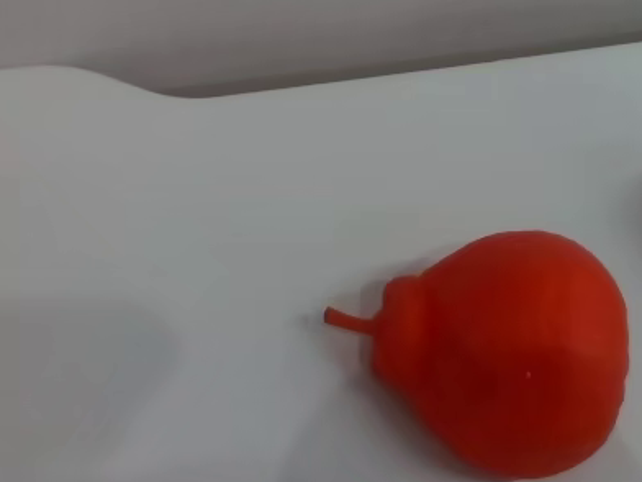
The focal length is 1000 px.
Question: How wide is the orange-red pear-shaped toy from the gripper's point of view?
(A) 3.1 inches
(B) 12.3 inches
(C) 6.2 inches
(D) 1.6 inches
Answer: A

